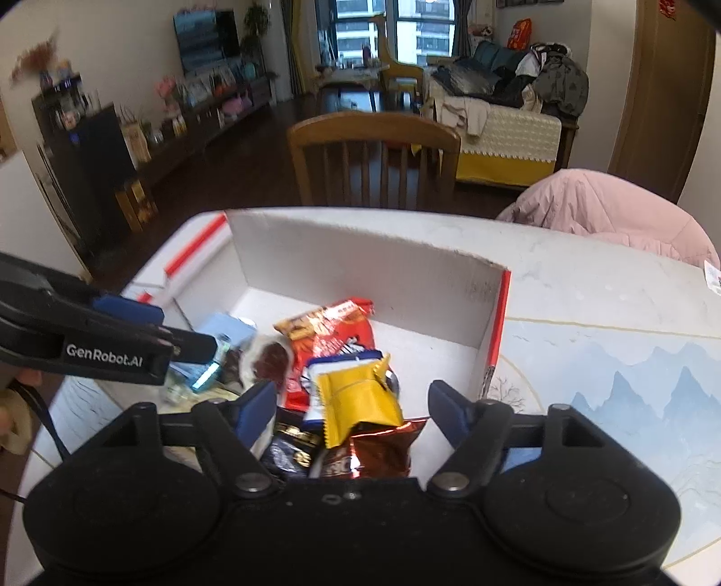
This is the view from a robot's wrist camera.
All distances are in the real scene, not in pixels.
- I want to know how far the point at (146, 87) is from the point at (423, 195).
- 2.521 m
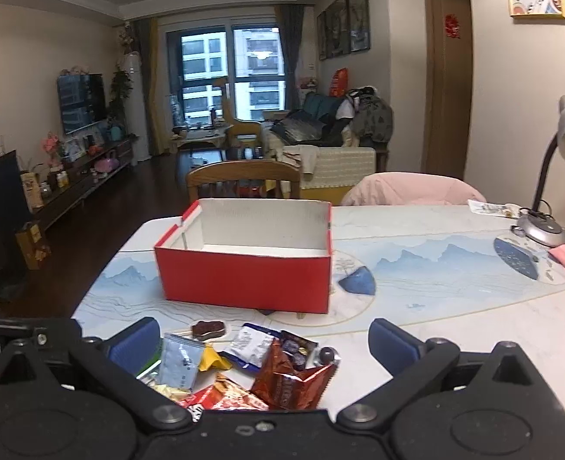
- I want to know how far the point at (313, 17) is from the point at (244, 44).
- 1.190 m
